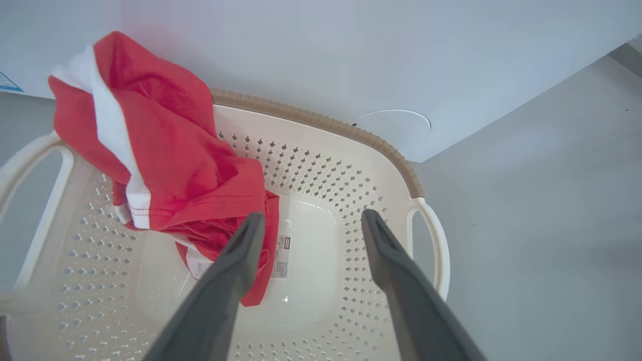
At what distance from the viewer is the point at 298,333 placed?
11.10 inches

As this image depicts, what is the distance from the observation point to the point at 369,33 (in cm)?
18.7

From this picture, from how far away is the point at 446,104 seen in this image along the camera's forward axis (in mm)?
263

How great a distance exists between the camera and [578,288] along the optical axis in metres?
0.493

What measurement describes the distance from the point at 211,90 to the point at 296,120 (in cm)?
7.7

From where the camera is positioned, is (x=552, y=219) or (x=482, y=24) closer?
(x=482, y=24)

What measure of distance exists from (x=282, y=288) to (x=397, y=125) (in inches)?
9.72

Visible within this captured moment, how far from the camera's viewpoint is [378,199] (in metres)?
0.271

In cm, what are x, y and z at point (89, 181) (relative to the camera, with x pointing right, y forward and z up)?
(-18.2, 18.6, 1.0)

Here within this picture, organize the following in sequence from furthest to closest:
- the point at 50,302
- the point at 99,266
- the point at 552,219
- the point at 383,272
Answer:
the point at 552,219 → the point at 99,266 → the point at 50,302 → the point at 383,272

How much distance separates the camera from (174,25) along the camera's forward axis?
0.179 metres

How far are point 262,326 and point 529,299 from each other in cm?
48.1

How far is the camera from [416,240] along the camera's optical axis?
0.399 m

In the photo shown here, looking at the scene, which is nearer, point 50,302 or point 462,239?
point 50,302

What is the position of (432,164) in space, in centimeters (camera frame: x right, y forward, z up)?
(21.1, 46.4, 5.5)

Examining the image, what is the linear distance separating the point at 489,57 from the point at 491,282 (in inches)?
14.97

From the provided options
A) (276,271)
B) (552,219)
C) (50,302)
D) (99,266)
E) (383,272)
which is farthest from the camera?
(552,219)

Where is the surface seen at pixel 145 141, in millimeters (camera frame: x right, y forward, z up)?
(-113, 155, 34)

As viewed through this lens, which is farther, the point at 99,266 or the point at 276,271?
the point at 276,271

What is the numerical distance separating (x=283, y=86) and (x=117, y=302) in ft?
0.868

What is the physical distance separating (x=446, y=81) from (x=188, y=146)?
235 millimetres

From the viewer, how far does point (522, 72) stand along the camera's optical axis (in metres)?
0.219

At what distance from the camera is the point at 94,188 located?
0.193 m
